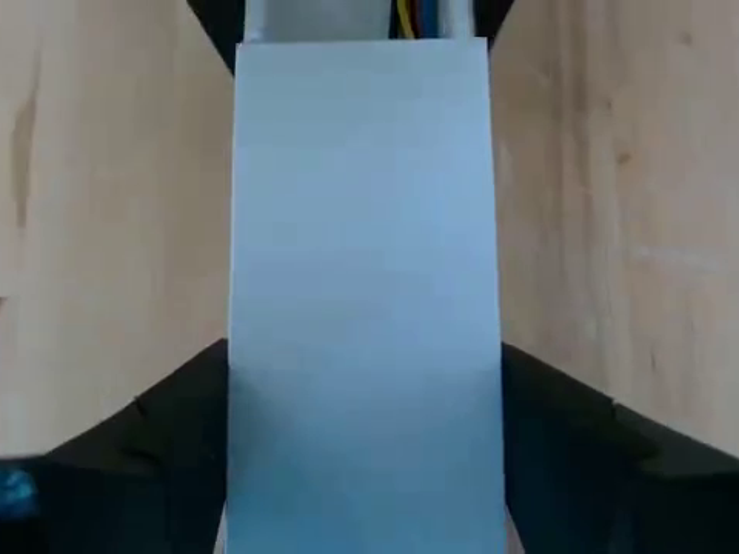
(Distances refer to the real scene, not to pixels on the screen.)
- how far apart the spot at pixel 611,500 and the spot at pixel 478,439
- 2.2 centimetres
- How far is the spot at pixel 296,351 from where the picture was taken?
- 8.0 centimetres
- Estimate the camera's range to the spot at pixel 213,106.
- 14.7 centimetres
- Nearer to camera: the spot at pixel 544,205, or the spot at pixel 478,439?
- The spot at pixel 478,439
- If you measured from the camera, would the spot at pixel 611,500 or the spot at pixel 635,176 be closer?
- The spot at pixel 611,500
- How far from the spot at pixel 296,351 is the spot at pixel 213,106?
- 9.8 centimetres
